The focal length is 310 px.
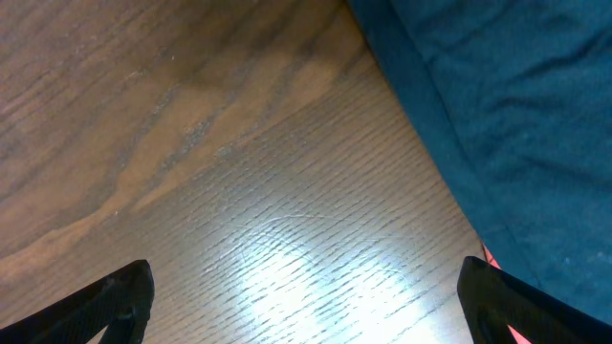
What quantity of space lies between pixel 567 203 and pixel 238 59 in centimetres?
19.7

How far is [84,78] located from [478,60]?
0.215m

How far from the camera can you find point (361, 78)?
0.172 m

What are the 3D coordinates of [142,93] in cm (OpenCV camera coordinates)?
(-9.2, -4.4, 17.5)

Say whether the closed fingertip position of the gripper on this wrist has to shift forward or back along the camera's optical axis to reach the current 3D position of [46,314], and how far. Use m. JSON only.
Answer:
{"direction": "back", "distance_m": 0.033}

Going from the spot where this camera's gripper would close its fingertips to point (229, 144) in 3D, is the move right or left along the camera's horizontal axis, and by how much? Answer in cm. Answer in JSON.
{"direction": "left", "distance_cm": 4.2}

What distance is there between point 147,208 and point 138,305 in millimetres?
113

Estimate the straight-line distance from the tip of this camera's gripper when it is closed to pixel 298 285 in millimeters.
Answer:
110

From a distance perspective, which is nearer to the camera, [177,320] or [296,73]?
[296,73]

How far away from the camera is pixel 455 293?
0.198 metres

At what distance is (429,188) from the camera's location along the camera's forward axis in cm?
18.5

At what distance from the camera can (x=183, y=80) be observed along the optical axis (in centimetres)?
17.4

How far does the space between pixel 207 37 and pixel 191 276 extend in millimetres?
145

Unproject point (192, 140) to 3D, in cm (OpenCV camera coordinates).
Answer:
(-6.4, -1.7, 18.0)

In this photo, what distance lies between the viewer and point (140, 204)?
0.619ft

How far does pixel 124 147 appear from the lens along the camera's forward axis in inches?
7.15

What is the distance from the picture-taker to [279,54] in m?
0.170

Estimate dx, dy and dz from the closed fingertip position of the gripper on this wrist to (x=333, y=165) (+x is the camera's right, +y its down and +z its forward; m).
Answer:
(0.018, -0.038, 0.087)

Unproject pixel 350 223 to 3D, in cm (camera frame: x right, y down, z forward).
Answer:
(2.9, 3.2, 18.9)

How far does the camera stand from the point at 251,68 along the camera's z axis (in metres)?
0.172

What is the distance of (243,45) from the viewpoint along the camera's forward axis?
0.169 m

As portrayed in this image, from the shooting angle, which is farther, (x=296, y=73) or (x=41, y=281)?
(x=41, y=281)

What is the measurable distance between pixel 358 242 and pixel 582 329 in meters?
0.137

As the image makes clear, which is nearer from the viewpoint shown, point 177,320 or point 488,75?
point 488,75

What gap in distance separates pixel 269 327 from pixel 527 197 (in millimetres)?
175
